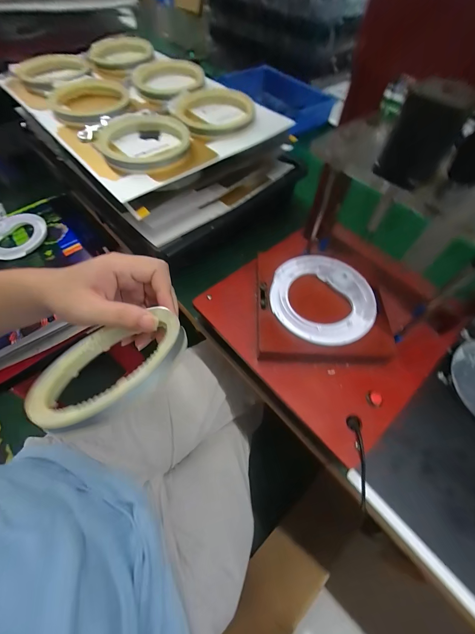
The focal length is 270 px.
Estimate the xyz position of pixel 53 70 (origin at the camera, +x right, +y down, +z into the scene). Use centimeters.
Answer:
(-35.3, -47.3, 52.0)

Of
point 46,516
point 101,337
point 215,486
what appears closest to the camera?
point 101,337

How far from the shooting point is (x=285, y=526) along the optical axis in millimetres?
677

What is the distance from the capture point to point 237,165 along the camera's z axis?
41.0 cm

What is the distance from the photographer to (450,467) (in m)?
0.32

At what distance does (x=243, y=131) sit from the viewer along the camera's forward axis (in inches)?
16.14

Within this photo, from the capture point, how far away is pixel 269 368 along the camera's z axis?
33.7cm

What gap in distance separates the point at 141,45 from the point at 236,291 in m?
0.56

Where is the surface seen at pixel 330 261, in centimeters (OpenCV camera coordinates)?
(13.1, -7.8, 38.3)

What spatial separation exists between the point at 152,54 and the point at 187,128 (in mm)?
297

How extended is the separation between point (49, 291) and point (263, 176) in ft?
1.28

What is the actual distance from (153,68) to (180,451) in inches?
26.92

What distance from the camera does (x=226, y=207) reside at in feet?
1.50

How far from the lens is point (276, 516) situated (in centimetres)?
68.8

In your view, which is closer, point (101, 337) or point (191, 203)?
point (101, 337)

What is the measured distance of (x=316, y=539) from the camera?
0.66m

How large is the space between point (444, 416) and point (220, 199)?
44.8 centimetres

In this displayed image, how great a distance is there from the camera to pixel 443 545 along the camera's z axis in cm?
28.5

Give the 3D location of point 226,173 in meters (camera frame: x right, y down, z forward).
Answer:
(-0.017, -0.213, 0.404)

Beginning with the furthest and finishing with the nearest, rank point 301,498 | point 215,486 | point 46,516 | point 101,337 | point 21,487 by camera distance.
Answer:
1. point 301,498
2. point 215,486
3. point 21,487
4. point 46,516
5. point 101,337

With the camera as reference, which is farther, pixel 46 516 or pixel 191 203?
pixel 191 203

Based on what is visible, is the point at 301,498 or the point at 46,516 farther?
the point at 301,498

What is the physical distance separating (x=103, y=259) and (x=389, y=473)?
389 millimetres
